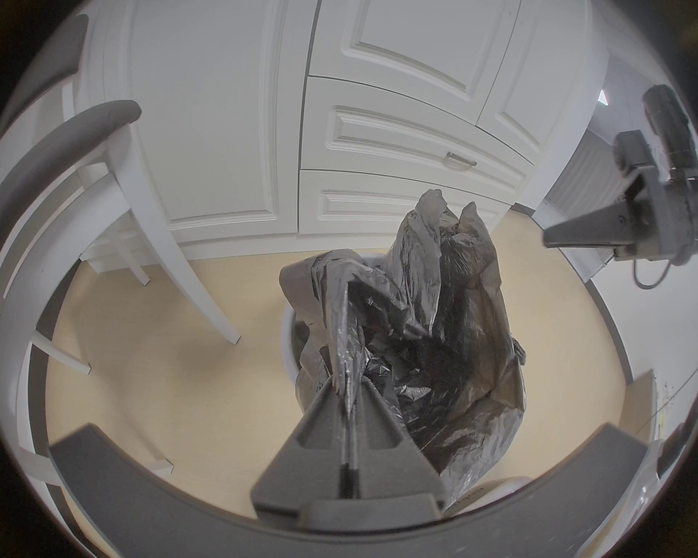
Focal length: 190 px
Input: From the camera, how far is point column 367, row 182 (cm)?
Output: Around 42.2 cm.
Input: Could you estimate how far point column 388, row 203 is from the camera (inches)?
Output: Maybe 19.3 in.
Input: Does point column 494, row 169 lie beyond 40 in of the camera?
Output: Nope
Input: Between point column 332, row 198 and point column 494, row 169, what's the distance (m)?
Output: Just about 0.509 m.
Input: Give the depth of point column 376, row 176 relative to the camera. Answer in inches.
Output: Its depth is about 16.2 in.
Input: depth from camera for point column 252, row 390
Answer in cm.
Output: About 32.5 cm from the camera.
